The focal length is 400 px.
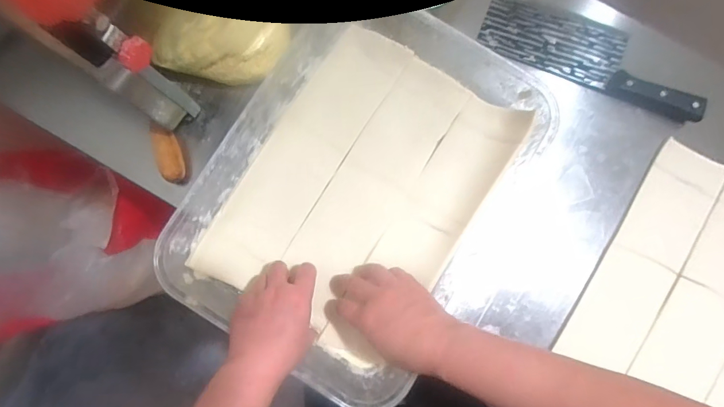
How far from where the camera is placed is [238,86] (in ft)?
1.601

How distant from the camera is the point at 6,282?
2.075 feet

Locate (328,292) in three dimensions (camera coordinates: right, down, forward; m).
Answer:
(-0.038, 0.101, 0.457)

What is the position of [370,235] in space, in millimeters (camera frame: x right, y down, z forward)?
(10, 37, 463)

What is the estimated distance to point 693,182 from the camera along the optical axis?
476 millimetres

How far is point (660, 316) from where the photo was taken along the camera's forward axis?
1.499ft

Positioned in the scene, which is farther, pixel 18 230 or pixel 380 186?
pixel 18 230

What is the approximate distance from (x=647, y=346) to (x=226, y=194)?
19.81 inches

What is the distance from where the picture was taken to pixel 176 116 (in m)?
0.434

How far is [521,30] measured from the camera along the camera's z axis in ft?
1.641

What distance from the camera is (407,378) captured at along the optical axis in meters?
0.393

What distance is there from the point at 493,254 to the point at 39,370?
4.003ft

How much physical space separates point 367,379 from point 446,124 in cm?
29.9

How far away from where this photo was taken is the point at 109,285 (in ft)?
2.072

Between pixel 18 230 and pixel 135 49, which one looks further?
pixel 18 230

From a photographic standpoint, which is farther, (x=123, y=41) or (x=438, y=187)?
(x=438, y=187)

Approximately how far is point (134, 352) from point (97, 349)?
99mm

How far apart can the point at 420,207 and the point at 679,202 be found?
30.6 centimetres

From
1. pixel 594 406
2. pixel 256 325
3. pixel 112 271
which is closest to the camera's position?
pixel 594 406

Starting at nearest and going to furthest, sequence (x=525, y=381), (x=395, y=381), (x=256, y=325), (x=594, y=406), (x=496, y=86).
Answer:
(x=594, y=406)
(x=525, y=381)
(x=256, y=325)
(x=395, y=381)
(x=496, y=86)

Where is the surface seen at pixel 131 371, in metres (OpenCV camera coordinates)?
(-0.638, 0.466, 1.110)

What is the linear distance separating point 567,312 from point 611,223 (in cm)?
12.0

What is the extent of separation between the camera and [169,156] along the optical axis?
0.451 metres
